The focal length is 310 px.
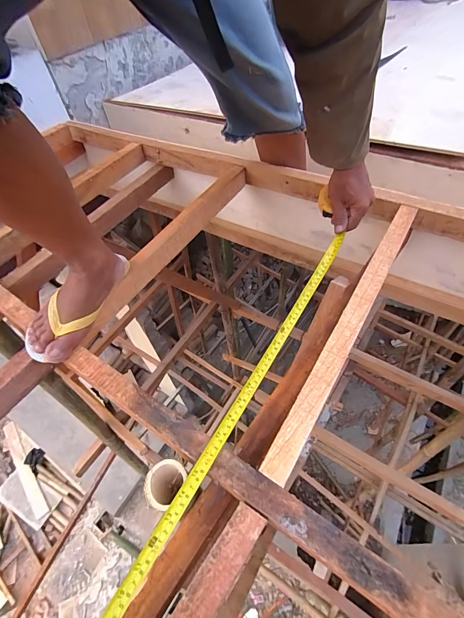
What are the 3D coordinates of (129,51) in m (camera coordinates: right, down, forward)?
(-0.429, -1.082, 1.290)

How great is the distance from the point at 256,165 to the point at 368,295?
478mm

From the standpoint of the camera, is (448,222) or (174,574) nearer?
(174,574)

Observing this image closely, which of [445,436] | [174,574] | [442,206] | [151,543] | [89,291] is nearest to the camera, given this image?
[151,543]

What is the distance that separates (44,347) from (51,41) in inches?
46.07

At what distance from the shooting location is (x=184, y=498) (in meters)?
0.349

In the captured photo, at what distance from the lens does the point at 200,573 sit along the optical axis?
33.3 centimetres

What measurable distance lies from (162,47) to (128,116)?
0.472 meters

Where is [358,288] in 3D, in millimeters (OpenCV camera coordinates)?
(223, -36, 543)

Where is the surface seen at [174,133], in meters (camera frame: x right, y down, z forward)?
(-0.210, -0.644, 1.124)

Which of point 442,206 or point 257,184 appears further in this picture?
point 257,184

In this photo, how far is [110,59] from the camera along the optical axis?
4.022 ft

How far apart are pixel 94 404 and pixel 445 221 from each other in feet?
4.737

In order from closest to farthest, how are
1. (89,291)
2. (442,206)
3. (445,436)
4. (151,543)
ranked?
1. (151,543)
2. (89,291)
3. (442,206)
4. (445,436)

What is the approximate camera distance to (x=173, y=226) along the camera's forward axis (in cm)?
70.5

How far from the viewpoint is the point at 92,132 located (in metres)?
1.086

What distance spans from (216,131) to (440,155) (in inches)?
26.66

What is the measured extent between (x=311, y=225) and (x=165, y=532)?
0.786m

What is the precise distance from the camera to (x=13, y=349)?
81.3 centimetres

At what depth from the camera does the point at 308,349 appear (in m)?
0.542

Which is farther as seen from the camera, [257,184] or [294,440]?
[257,184]

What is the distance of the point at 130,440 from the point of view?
137.0 centimetres

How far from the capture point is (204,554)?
1.304 ft
